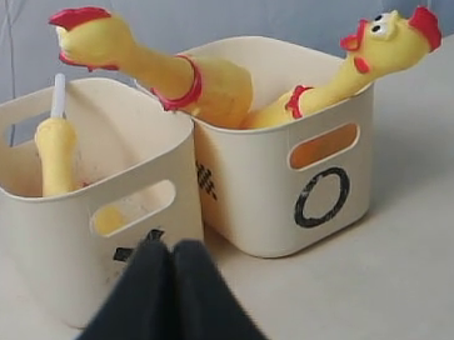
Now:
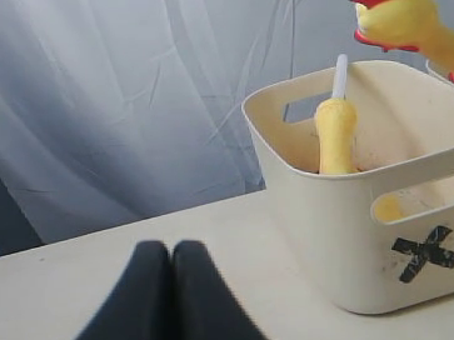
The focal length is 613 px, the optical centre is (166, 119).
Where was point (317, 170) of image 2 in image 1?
[39, 192]
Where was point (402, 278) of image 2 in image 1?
hidden
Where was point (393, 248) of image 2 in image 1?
[114, 258]
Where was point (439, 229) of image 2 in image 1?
[153, 232]
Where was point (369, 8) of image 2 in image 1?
[68, 30]
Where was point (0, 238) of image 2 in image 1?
out of view
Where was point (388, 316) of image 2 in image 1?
hidden
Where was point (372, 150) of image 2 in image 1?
[95, 164]
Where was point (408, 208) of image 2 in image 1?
[130, 215]
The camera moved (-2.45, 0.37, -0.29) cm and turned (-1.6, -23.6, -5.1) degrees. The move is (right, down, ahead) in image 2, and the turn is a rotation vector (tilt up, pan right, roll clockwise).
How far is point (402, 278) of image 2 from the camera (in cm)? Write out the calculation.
Match in image 1: hidden, so can't triangulate
Depth ≈ 51.0 cm
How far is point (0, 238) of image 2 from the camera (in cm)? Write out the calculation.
Match in image 1: out of view, so can't triangulate
Depth ≈ 111.3 cm
